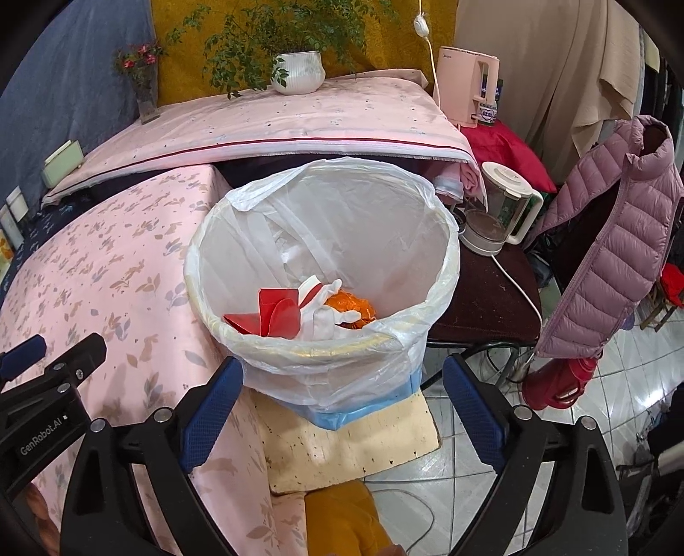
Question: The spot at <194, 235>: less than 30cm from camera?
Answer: Yes.

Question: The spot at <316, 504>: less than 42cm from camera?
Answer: Yes.

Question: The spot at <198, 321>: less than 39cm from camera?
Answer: Yes.

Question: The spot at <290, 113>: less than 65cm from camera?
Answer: Yes.

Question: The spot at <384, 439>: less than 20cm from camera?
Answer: No.

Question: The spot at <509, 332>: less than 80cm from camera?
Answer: Yes.

